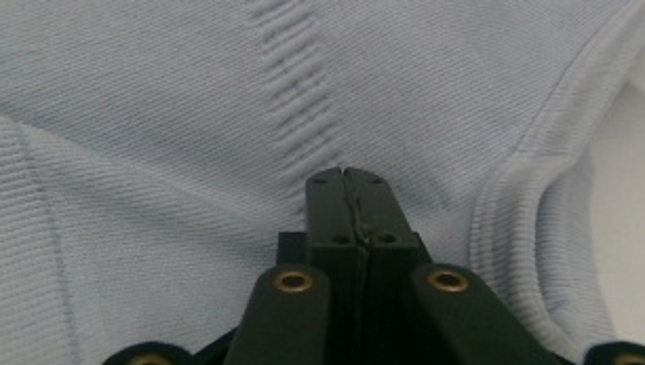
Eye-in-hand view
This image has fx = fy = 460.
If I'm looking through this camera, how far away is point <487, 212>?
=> It's 4.5 inches away.
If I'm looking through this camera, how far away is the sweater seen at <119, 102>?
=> It's 3.7 inches away.
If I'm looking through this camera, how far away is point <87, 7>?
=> It's 3.9 inches away.
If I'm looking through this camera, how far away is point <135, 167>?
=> It's 3.8 inches away.
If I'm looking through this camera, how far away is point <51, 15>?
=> It's 3.8 inches away.
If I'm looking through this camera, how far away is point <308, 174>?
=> It's 4.4 inches away.
